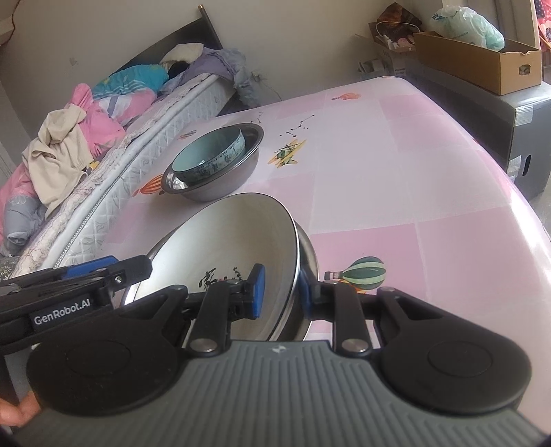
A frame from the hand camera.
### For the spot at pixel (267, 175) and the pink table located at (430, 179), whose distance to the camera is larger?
the spot at pixel (267, 175)

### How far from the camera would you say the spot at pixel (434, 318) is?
6.2 cm

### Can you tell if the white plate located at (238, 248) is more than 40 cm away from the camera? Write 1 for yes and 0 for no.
0

